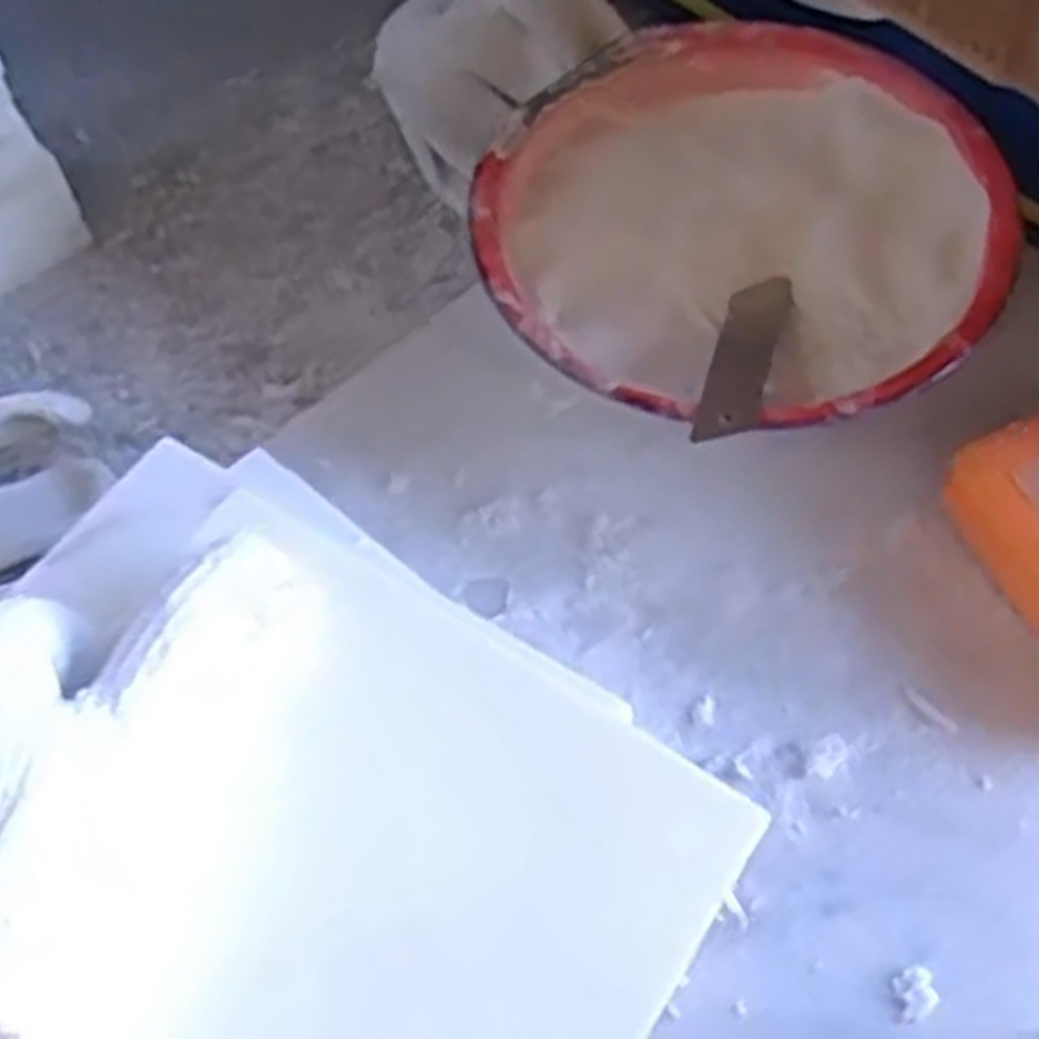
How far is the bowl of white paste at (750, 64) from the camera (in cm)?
44.8
